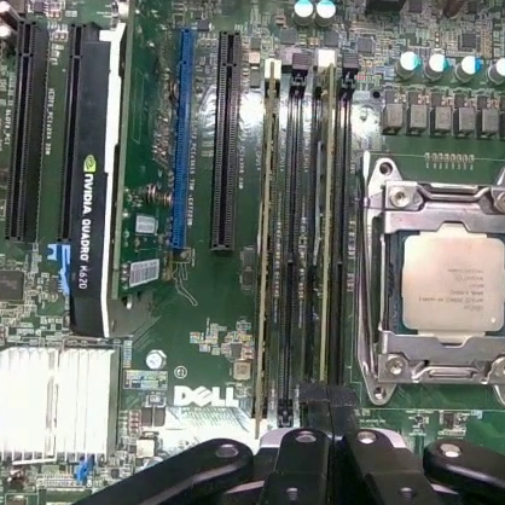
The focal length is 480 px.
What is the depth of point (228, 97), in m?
0.201
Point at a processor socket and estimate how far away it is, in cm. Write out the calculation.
Pixel: (453, 276)
Endpoints: (454, 224), (454, 334)
Span in pixels = 334 - 224 = 110 px
Actual span ≈ 4.5 cm
Depth = focal length × actual span / span in pixels = 480 × 4.5 / 110 = 19.6 cm
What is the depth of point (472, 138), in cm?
20.8
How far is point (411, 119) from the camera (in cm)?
20.1
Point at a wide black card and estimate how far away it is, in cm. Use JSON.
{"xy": [93, 167], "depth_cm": 13.1}
